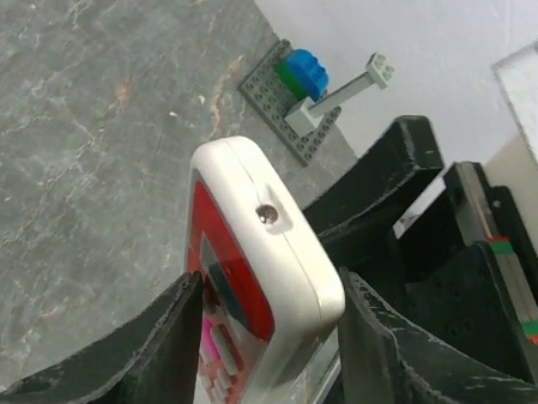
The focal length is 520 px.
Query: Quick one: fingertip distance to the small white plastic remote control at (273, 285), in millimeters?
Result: 41
